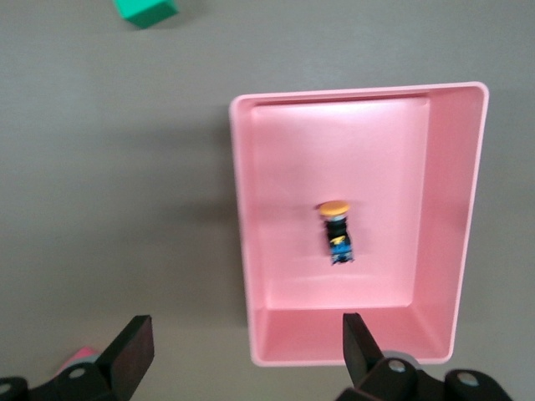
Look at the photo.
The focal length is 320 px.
Question: how far left or right do the fingers have to go to be in line with the pink bin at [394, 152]
[centimeters]
Answer: 17.4 right

Question: Estimate how far from the lens the pink bin is. [centimeters] Digits only.
Answer: 41.3

Question: How much up-down offset separates the pink bin from the TCP's approach line in the tool frame (centimeters)?
Answer: 9.3 up

